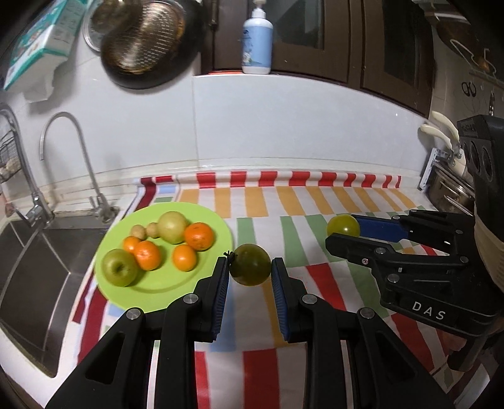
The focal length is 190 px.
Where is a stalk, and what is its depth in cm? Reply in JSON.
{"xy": [229, 255], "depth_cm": 12.1}
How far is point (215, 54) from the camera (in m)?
0.32
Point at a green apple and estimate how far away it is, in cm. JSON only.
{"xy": [120, 267], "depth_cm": 18.9}
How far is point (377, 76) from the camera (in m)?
0.35
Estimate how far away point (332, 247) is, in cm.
14.0
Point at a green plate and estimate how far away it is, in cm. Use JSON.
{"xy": [151, 283], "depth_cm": 22.2}
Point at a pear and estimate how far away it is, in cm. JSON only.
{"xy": [172, 222], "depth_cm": 26.3}
